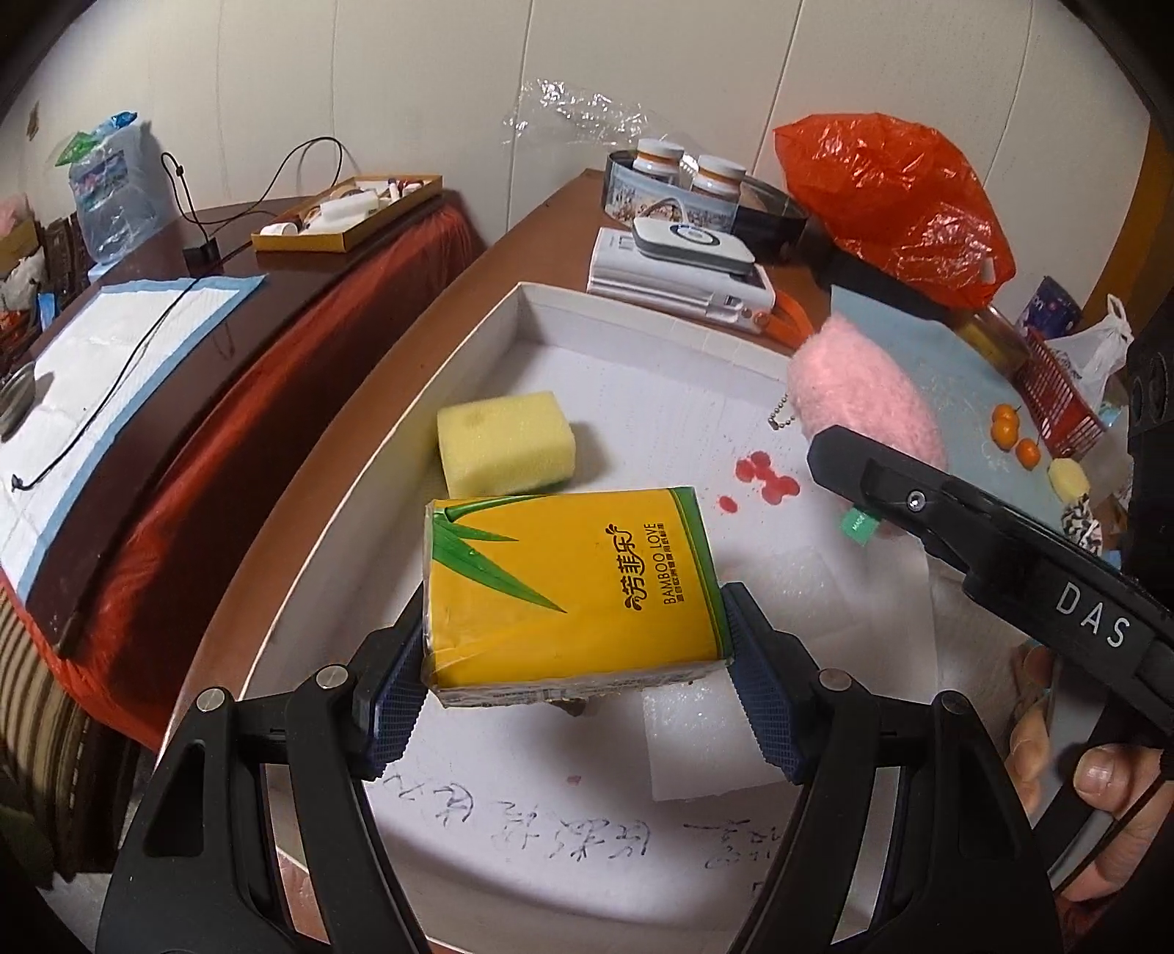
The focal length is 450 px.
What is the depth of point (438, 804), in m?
0.12
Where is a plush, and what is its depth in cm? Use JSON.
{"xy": [866, 396], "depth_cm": 11.1}
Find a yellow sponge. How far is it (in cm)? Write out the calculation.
Position in the image: (505, 442)
Edge pixels: (439, 454), (574, 437)
Span in the image = sqrt((574 - 439)^2 + (454 - 437)^2) = 136 px
True span: about 6.0 cm
Distance from the camera = focal length * true span / span in the image = 450 * 6.0 / 136 = 19.9 cm
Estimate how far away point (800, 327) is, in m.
0.35
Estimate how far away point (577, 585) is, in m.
0.10
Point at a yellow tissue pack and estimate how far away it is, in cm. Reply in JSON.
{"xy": [573, 587], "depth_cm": 9.9}
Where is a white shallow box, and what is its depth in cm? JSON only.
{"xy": [646, 315], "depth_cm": 26.1}
